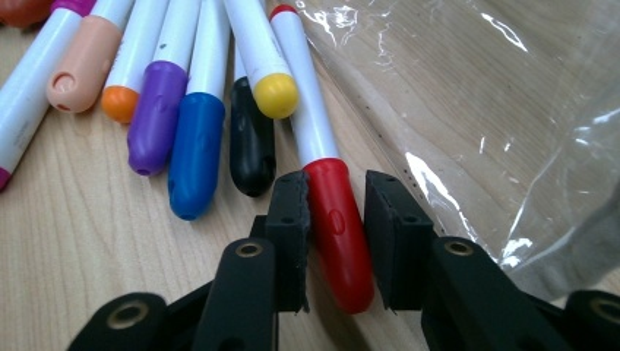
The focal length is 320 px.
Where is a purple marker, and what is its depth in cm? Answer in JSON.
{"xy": [164, 84], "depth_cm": 12.3}
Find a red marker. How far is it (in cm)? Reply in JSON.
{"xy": [337, 220], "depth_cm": 8.3}
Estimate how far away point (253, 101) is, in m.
0.117
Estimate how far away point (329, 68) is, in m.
0.148
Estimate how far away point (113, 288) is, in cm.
10.1
